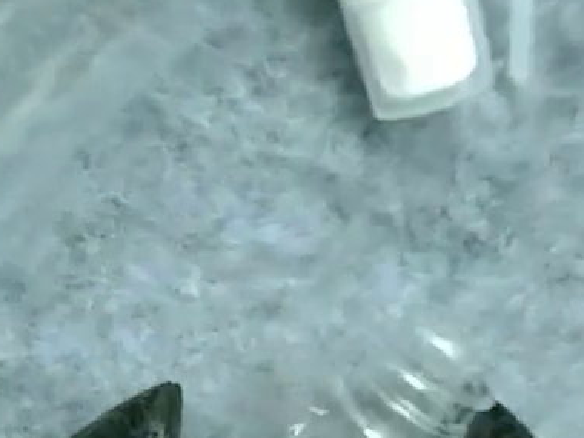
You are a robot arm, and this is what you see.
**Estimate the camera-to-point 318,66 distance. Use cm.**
11.1 centimeters

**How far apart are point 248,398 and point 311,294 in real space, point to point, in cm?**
2.3 centimeters

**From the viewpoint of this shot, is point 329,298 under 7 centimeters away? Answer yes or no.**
no

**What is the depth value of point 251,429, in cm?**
12.6 centimeters

